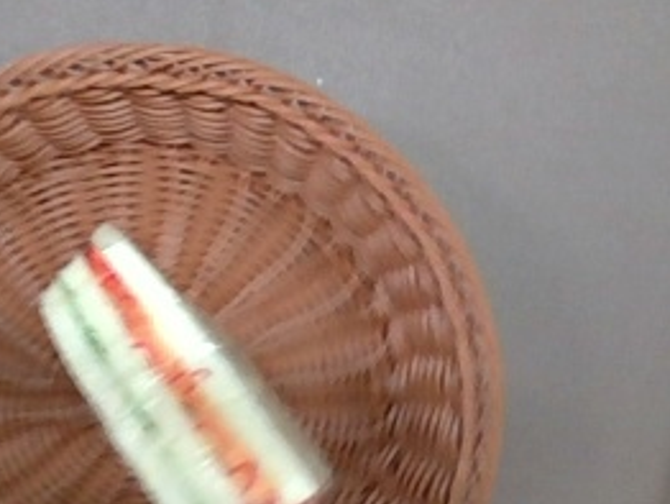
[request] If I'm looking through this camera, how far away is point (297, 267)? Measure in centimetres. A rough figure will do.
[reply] 43
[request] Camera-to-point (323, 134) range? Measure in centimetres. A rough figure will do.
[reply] 39
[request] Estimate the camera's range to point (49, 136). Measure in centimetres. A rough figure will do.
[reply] 40
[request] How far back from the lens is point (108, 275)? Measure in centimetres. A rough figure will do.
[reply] 39
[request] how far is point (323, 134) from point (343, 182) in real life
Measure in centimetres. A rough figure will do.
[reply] 3
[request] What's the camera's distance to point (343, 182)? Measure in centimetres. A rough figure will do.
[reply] 41
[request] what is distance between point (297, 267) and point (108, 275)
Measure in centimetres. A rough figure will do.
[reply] 9
